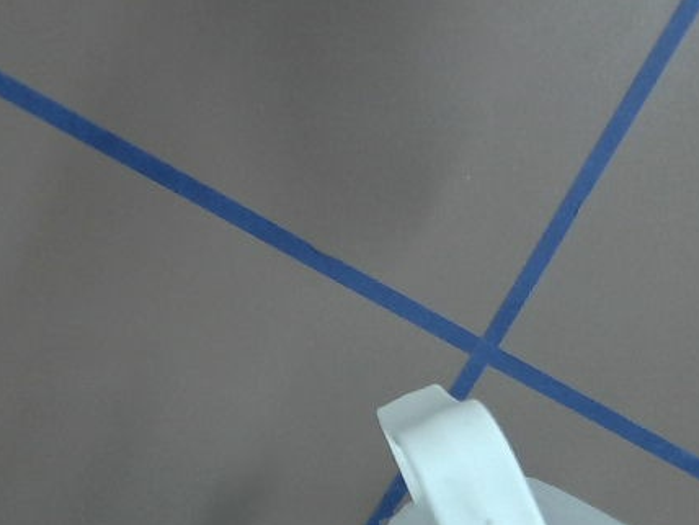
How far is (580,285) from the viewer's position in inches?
14.72

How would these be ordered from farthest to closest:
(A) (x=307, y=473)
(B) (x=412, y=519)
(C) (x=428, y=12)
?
(A) (x=307, y=473), (C) (x=428, y=12), (B) (x=412, y=519)

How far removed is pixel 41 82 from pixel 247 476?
0.674 ft

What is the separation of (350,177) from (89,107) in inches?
4.72

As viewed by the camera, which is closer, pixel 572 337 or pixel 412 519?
pixel 412 519

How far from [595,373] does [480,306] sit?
70 millimetres

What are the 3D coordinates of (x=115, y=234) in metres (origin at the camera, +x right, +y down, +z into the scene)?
(-0.107, -0.013, 0.346)

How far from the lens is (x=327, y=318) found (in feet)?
1.189

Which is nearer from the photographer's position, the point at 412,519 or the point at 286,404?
the point at 412,519

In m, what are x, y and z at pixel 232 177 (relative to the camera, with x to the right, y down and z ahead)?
(-0.053, -0.039, 0.348)

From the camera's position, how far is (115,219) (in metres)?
0.345

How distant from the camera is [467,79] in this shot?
1.160 ft

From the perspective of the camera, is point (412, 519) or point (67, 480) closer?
point (412, 519)

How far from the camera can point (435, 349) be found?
0.370 m

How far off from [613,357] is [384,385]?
0.380ft

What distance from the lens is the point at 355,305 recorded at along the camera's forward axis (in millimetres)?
363

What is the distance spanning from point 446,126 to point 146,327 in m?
0.168

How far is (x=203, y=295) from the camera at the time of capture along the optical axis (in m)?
0.354

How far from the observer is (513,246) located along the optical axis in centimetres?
36.7

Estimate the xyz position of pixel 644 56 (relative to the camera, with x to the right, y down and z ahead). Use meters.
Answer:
(0.136, -0.094, 0.360)

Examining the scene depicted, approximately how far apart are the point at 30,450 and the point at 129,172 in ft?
0.465

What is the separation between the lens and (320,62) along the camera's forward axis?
0.345 m

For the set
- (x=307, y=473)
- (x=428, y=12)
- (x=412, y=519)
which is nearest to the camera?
(x=412, y=519)
